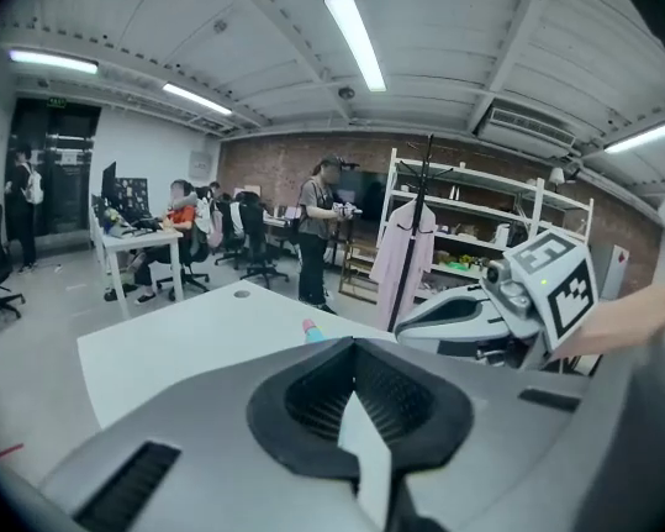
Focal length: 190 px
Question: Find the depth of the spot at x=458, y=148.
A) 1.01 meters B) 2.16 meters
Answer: B

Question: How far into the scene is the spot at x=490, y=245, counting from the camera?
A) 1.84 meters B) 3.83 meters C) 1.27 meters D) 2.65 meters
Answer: A

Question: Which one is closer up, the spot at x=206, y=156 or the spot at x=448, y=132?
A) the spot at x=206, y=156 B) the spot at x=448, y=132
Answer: B

